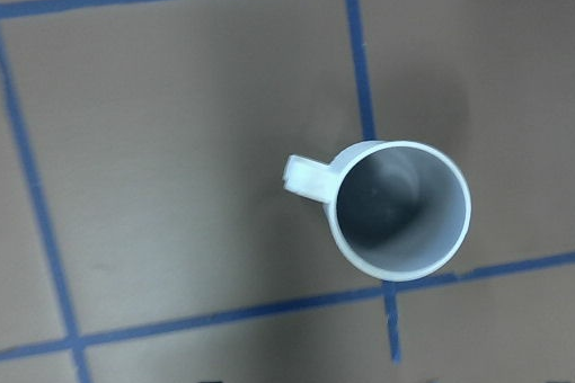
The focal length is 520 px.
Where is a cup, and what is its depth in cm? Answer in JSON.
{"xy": [395, 197], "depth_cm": 39.8}
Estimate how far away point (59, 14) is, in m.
0.349
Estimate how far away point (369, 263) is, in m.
0.310
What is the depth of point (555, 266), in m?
0.424
